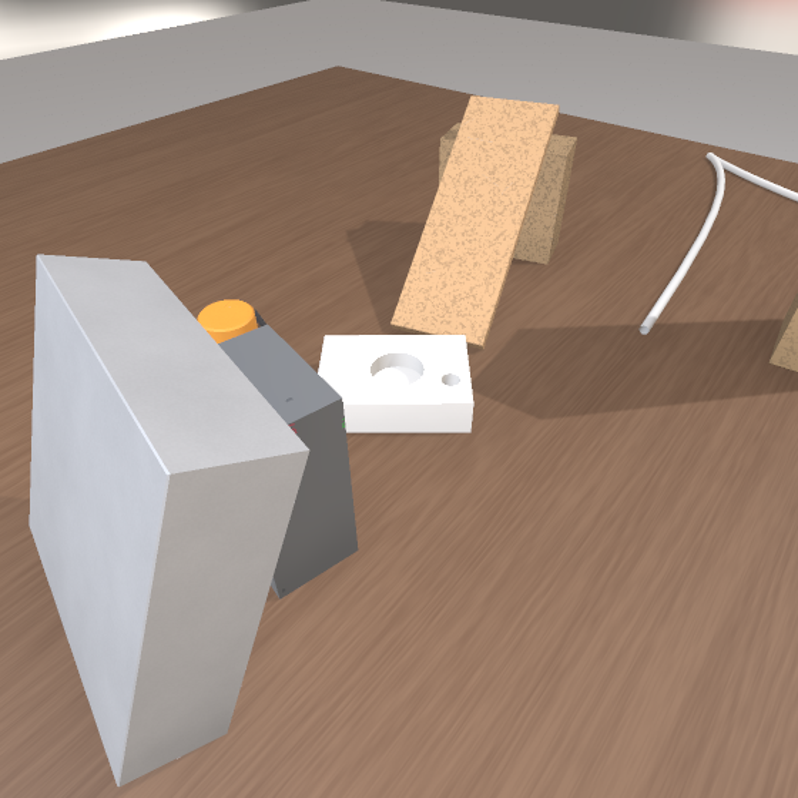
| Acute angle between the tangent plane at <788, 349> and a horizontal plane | 90° |
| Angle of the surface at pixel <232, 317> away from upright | 90° |
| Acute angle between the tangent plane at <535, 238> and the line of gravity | 0° |
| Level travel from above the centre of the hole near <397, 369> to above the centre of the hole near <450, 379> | 3.1 centimetres |
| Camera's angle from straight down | 48° |
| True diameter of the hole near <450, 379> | 1.1 centimetres |
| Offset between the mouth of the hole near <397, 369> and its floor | 1.1 centimetres |
